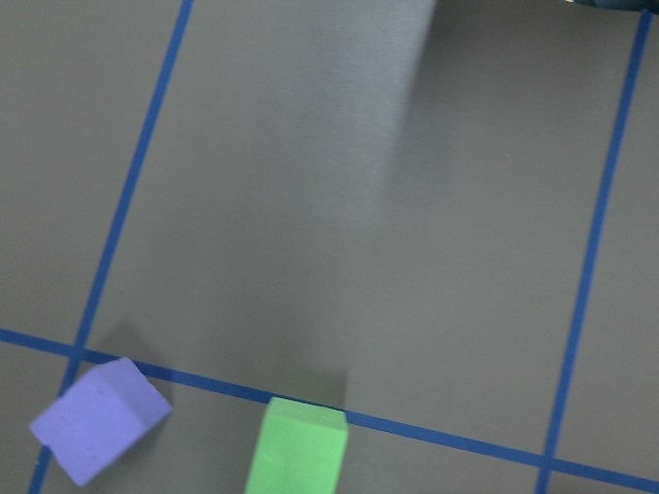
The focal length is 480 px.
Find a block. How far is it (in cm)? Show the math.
Pixel: (110, 407)
Endpoints: (72, 386), (127, 449)
Apparent span = √((127 - 72)² + (449 - 386)²) = 84 px
Real span ≈ 5.8 cm
Depth = focal length × real span / apparent span = 480 × 5.8 / 84 = 33.1 cm
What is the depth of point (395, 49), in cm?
42.8
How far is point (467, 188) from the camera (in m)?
0.42
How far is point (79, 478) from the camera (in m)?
0.32
